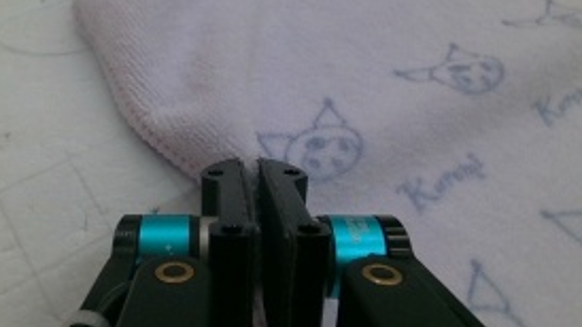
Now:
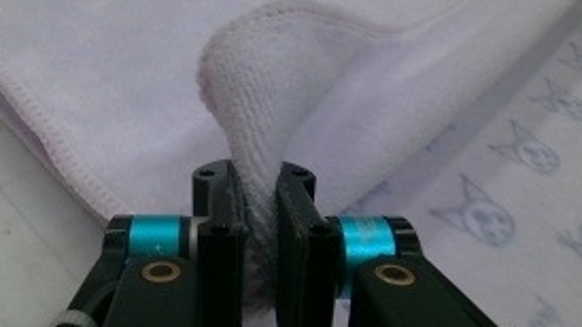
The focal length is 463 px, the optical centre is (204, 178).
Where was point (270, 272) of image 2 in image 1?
moved
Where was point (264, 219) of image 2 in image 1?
moved
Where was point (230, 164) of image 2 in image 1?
moved
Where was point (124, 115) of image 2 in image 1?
hidden
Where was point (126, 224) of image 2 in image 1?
on the gripper
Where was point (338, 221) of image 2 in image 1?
on the gripper
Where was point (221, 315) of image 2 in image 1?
on the gripper
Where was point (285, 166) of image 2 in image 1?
moved
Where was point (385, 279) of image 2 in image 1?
on the gripper
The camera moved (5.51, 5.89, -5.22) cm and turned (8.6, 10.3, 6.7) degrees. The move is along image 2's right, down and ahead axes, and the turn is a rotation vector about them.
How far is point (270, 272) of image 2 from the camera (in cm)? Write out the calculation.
Match in image 1: it moved, so can't triangulate
Estimated depth: about 9.2 cm
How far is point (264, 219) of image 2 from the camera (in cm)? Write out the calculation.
Match in image 1: it moved, so can't triangulate
Estimated depth: about 9.5 cm
